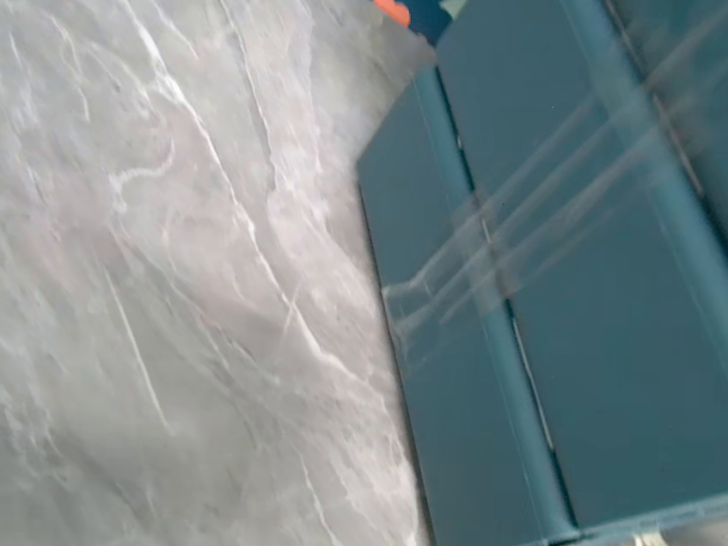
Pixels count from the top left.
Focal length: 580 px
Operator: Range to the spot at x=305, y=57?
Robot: About 36.7 cm
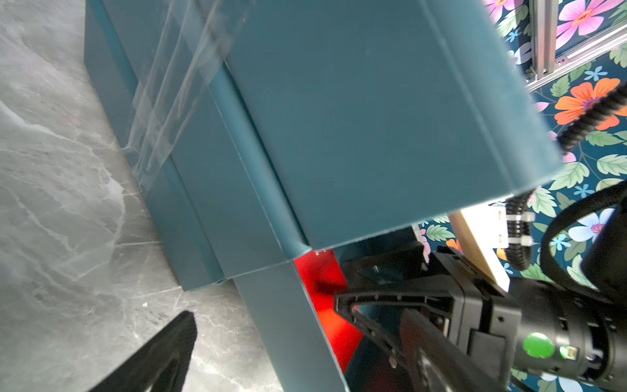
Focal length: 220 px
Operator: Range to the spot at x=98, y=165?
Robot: About 17.7 cm
